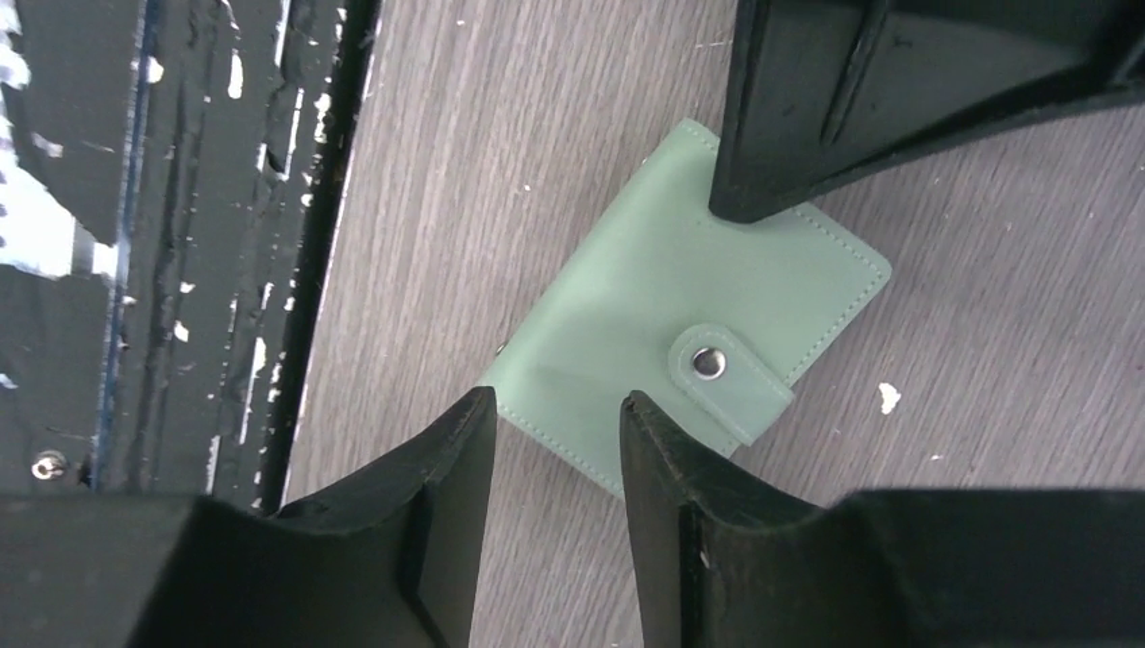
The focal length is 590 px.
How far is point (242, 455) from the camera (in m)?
0.210
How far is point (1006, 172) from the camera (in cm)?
17.5
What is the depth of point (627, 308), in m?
0.170
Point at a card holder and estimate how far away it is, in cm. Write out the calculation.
Location: (693, 307)
Edges: (578, 249), (784, 407)
Apparent span = √((784 − 578)² + (407 − 249)²) = 260 px
True span ≈ 7.6 cm
Distance = focal length × true span / apparent span = 590 × 7.6 / 260 = 17.2 cm
